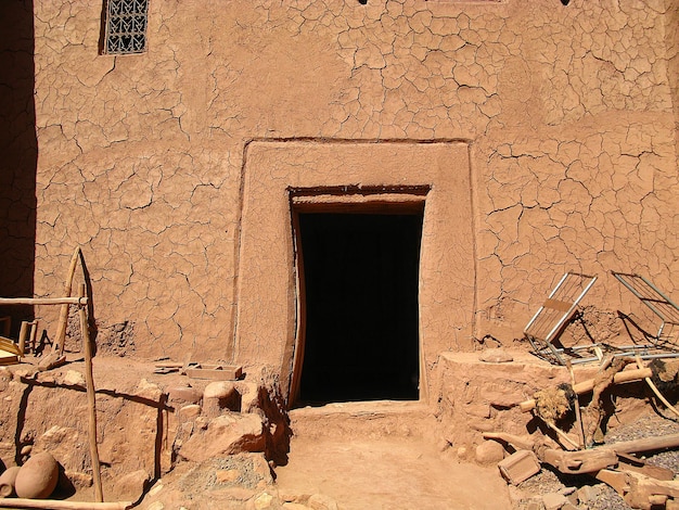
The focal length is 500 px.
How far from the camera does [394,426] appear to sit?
13.2 ft

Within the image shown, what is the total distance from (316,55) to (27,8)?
2596 millimetres

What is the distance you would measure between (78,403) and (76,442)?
251mm

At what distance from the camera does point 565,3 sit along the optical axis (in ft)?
14.3

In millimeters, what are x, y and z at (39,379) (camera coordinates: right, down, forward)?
(-2048, 848, 3439)

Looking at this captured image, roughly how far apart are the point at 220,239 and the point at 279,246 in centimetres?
48

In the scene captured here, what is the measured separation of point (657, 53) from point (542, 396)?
10.3ft

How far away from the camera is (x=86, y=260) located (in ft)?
13.7

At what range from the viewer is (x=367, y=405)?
421 cm

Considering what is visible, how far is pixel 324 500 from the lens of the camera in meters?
2.94

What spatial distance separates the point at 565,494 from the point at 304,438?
189 cm

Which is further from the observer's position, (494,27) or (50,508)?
(494,27)

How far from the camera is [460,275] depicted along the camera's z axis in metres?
4.14

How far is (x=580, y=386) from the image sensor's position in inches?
132

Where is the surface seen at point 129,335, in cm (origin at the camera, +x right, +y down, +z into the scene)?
(-171, 66, 411)

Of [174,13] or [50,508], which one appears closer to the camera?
[50,508]

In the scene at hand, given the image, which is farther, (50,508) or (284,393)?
(284,393)

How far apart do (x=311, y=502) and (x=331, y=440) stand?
1.06 metres

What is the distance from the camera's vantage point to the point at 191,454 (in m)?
3.18

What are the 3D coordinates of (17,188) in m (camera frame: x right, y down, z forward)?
(-2.77, -0.57, 4.34)

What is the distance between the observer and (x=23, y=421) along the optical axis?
3375 millimetres
